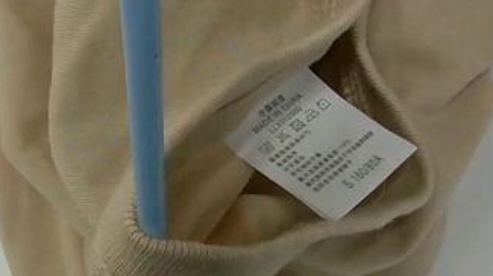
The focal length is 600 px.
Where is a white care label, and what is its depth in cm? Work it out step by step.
Location: (307, 138)
Edge pixels: (261, 103), (376, 187)
Size in the image = sqrt((376 - 261)**2 + (187 - 103)**2) = 142 px
True size ~ 3.1 cm
Depth = focal length * true size / size in the image = 600 * 3.1 / 142 = 13.1 cm
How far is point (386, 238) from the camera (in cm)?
15.1
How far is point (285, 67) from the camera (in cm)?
12.2
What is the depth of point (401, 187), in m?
0.137
